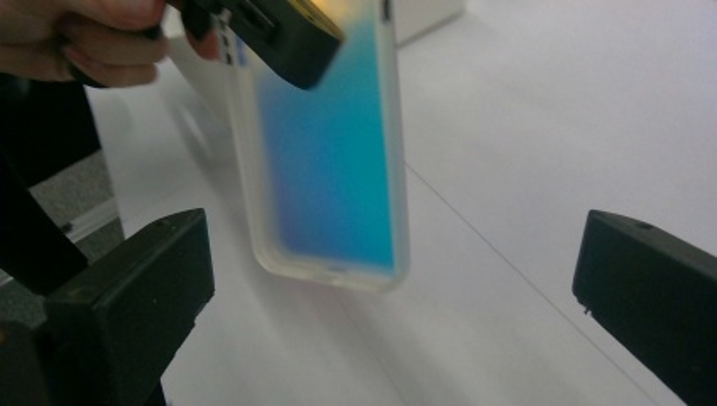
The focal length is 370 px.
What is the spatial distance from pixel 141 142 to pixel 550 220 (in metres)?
0.340

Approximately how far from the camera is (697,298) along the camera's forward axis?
2.47 inches

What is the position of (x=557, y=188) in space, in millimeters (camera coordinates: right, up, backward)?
(127, 9, -232)

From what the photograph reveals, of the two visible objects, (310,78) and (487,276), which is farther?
(487,276)

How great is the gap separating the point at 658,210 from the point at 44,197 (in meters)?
1.626

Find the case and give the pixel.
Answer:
(333,161)

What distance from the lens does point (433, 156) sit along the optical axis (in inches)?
10.43

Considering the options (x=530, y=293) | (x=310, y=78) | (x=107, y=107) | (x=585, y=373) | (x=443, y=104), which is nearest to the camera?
(x=310, y=78)

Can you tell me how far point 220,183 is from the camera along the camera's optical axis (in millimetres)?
288

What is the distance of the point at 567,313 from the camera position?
0.190 meters

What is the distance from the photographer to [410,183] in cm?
25.5

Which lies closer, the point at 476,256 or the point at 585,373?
the point at 585,373

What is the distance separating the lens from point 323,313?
21.4 centimetres

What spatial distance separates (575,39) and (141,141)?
0.392 meters

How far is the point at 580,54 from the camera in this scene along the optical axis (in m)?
0.297

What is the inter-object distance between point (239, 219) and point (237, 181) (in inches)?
1.42

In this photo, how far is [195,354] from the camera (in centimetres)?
21.4

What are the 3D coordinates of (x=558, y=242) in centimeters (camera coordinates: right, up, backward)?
(11.7, -2.3, -21.3)
